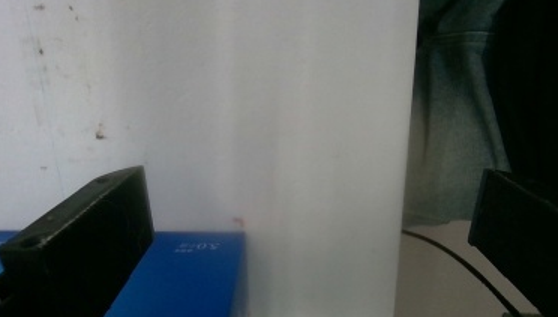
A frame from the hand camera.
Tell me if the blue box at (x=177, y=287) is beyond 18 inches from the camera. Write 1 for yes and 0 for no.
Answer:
0
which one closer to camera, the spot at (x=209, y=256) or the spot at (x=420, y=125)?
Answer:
The spot at (x=209, y=256)
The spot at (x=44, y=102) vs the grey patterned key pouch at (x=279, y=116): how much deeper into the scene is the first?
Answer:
Grey patterned key pouch not visible
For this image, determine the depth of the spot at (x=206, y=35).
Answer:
~10.0 inches
